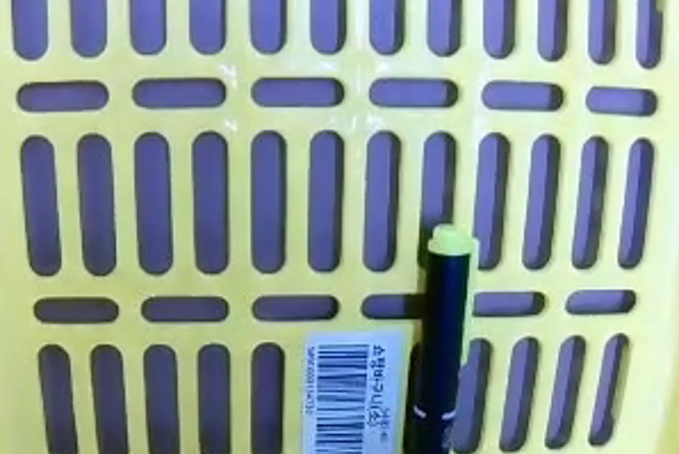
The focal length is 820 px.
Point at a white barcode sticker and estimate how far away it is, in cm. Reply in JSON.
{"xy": [352, 368], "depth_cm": 20.9}
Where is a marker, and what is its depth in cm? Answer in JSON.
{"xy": [452, 249], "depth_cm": 18.8}
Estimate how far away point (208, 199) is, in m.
0.197
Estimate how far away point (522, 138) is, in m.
0.190
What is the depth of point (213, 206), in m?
0.197
